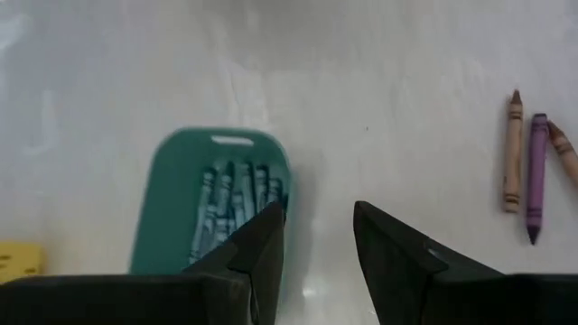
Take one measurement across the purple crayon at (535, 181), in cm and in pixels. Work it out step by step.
Real size ≈ 9.2 cm
Edge pixels: (531, 242), (540, 114)
Size in the image = √((540 - 531)² + (242 - 114)²) = 128 px
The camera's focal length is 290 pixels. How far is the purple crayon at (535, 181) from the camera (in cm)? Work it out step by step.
Distance from the camera = focal length × real size / size in the image = 290 × 9.2 / 128 = 20.8 cm
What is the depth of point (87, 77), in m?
0.345
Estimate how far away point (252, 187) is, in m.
0.250
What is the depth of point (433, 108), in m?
0.237
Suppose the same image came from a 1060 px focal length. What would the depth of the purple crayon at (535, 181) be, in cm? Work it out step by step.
Distance from the camera = focal length × real size / size in the image = 1060 × 9.2 / 128 = 76.2 cm
